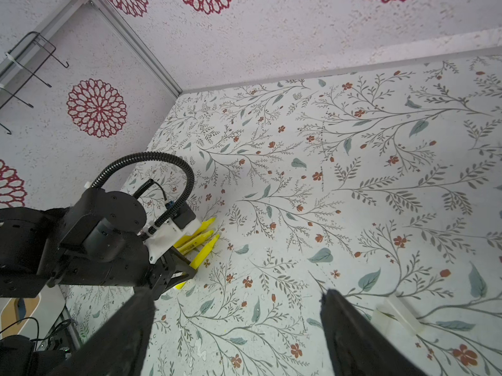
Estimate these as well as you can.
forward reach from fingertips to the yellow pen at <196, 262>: 22.5 cm
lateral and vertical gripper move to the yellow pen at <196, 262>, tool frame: left: 7.8 cm and down: 21.1 cm
